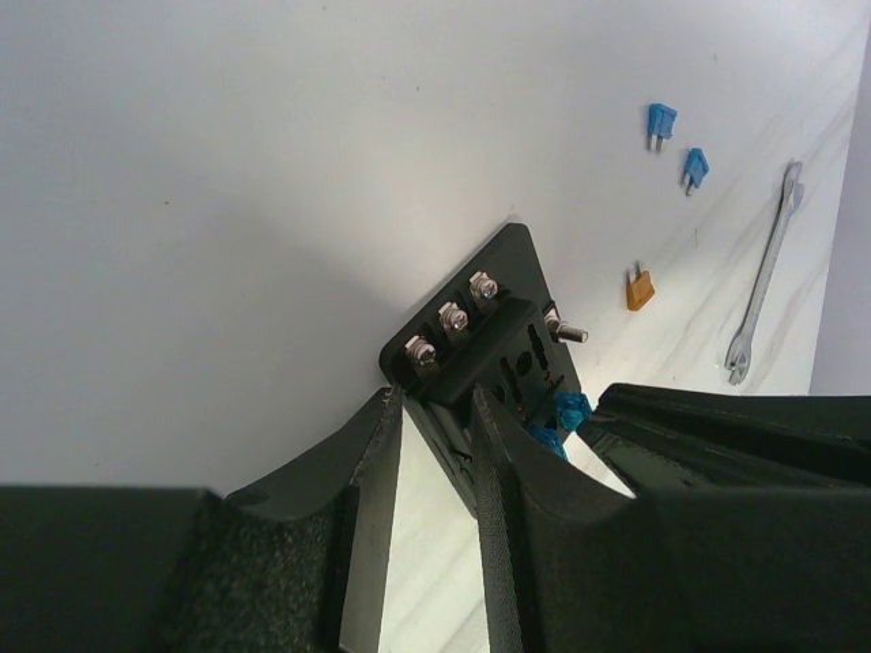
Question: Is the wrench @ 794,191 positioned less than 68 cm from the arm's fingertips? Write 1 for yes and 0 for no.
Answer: 1

